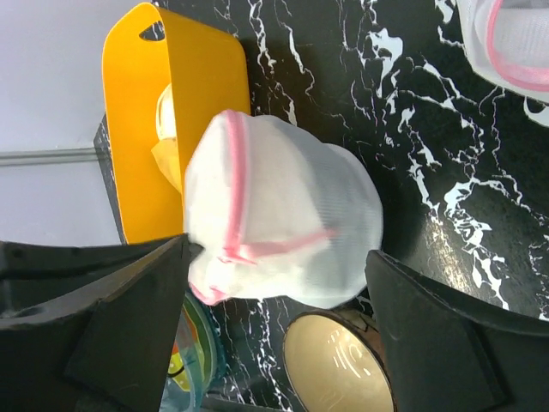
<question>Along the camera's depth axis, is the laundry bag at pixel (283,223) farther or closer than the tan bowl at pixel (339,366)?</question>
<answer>closer</answer>
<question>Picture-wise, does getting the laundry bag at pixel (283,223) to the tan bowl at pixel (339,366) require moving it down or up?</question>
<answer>down</answer>
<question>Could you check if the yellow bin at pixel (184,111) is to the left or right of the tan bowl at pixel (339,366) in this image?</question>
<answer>left</answer>
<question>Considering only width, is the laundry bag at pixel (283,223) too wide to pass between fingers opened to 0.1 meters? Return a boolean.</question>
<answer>True</answer>
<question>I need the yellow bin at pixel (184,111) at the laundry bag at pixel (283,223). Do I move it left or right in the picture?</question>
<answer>right</answer>
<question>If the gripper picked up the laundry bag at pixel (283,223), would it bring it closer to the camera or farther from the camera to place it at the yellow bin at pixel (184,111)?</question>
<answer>farther</answer>
